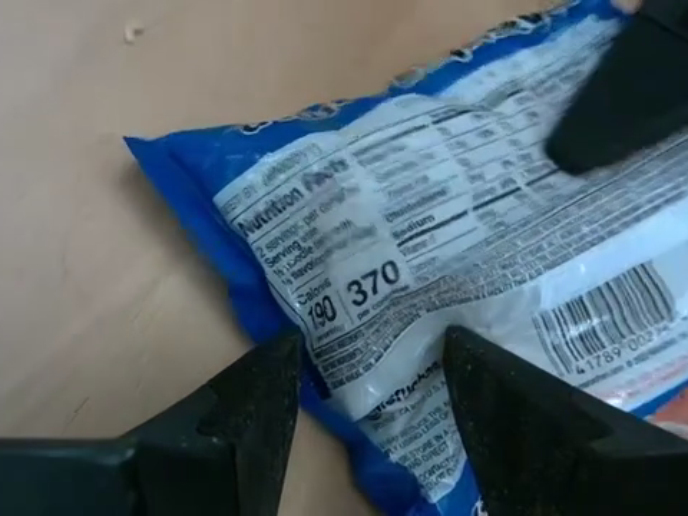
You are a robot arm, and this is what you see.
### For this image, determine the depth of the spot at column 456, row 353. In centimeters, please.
9.7 cm

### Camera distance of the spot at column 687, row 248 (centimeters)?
11.4 cm

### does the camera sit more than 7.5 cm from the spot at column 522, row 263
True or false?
true

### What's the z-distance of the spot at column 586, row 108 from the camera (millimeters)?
116 mm

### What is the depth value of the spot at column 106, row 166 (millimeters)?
104 mm

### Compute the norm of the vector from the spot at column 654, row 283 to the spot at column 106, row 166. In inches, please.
5.2 in

